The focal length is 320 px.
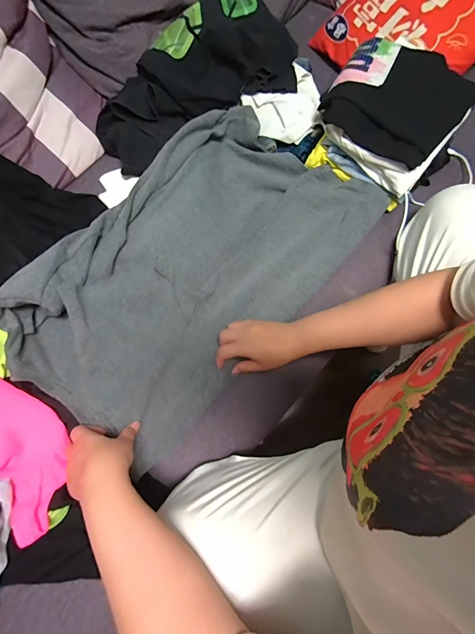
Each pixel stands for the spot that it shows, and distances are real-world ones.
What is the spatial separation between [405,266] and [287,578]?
520 millimetres

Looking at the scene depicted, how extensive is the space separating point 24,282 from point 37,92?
0.398 metres

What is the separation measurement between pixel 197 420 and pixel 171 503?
13.4 centimetres

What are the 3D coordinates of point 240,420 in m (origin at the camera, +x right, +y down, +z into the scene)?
(0.010, 0.174, 0.539)

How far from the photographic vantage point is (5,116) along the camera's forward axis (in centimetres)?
60.2

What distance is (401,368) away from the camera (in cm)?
41.0

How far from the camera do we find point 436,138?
22.38 inches

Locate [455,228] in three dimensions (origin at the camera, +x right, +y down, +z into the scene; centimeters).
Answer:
(36.3, -14.7, 49.4)

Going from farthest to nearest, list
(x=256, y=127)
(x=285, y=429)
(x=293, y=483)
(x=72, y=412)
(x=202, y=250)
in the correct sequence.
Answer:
1. (x=285, y=429)
2. (x=256, y=127)
3. (x=202, y=250)
4. (x=72, y=412)
5. (x=293, y=483)

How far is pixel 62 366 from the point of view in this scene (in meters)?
0.532

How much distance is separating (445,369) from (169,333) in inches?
17.33

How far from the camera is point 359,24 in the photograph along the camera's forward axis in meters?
0.707

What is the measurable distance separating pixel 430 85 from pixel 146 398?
77.5cm

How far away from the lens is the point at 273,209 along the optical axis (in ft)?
2.225

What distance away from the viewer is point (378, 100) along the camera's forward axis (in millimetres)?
563

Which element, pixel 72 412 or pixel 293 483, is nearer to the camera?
pixel 293 483

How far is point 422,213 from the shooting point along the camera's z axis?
53.8 centimetres

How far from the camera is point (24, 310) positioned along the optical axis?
51.9 centimetres

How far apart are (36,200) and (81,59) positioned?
31.6 centimetres

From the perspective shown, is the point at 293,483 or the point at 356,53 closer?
the point at 293,483

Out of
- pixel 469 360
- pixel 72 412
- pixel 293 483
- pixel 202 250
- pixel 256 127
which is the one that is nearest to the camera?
pixel 469 360

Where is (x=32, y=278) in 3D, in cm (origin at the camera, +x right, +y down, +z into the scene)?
(-30.0, -5.7, 50.3)

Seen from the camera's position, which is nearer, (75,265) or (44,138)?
(75,265)
